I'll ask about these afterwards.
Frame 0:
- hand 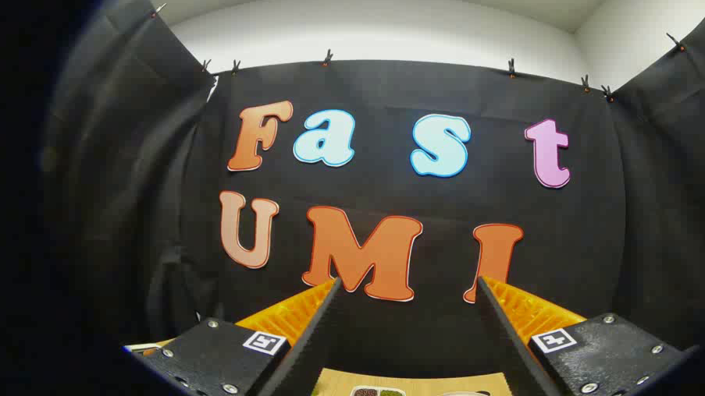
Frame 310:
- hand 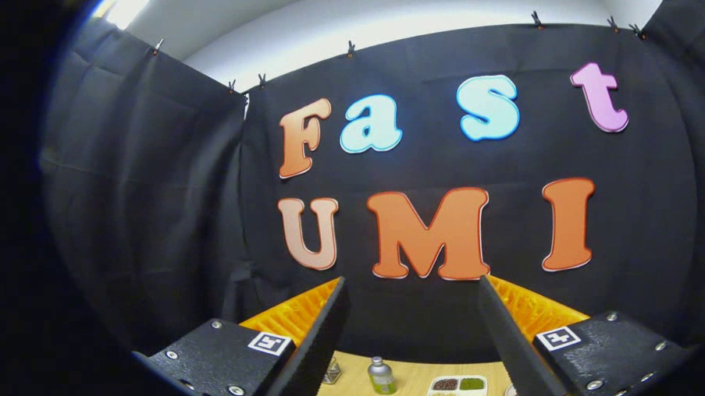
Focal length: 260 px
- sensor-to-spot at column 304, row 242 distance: 985mm
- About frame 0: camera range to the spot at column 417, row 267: 692mm
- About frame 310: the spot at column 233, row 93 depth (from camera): 1214mm
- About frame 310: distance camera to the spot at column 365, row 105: 793mm
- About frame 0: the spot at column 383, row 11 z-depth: 1109mm
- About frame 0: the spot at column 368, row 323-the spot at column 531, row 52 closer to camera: the spot at column 368, row 323
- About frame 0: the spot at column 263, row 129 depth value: 924mm
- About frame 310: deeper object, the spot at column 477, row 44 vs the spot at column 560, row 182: the spot at column 477, row 44
